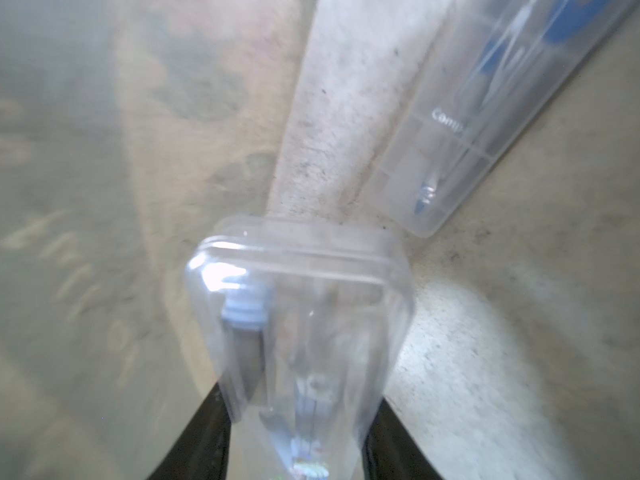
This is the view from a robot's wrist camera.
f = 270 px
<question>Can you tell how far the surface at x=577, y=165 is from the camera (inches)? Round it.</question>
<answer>4 inches</answer>
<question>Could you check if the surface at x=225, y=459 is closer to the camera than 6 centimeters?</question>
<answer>No</answer>
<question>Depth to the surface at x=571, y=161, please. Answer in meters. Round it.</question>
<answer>0.10 meters</answer>
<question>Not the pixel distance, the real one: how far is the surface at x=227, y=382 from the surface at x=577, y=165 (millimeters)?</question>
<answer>128 millimeters</answer>
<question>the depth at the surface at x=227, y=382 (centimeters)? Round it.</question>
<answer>7 centimeters</answer>
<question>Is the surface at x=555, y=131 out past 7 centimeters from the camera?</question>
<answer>Yes</answer>
